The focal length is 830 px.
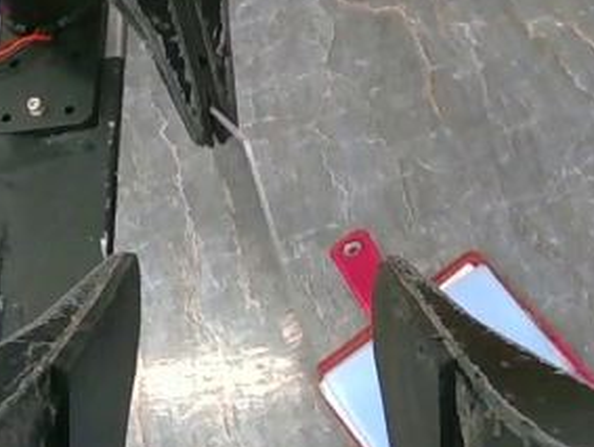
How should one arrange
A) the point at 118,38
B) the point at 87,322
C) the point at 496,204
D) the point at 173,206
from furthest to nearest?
the point at 118,38 > the point at 173,206 > the point at 496,204 > the point at 87,322

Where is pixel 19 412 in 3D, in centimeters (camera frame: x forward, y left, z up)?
(8.1, 2.7, -1.8)

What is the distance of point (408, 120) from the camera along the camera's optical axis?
0.454 meters

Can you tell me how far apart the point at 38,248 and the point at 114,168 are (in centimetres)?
6.2

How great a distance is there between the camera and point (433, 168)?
43.9 centimetres

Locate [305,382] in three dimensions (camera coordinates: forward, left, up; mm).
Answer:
(403, -4, -76)

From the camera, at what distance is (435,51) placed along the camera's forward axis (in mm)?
470

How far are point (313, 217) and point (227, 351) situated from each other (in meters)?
0.083

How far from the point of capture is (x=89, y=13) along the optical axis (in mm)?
503

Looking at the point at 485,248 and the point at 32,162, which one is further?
the point at 32,162

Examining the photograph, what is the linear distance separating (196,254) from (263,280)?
0.040 metres

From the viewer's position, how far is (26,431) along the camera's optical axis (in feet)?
0.254

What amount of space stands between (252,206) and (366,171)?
6.4 centimetres

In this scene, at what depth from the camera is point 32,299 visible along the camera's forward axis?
0.439 m

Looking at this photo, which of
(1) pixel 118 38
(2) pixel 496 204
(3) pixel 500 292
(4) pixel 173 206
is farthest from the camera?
(1) pixel 118 38

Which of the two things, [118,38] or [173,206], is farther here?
[118,38]

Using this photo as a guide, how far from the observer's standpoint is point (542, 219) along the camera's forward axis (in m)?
0.419

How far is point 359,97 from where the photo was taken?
0.465 m

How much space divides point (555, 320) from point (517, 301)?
20mm

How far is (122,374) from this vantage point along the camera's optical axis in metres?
0.128

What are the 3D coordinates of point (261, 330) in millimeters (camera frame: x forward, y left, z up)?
(417, 18, -53)

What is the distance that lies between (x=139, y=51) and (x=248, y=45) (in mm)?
69

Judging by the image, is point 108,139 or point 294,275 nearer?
point 294,275
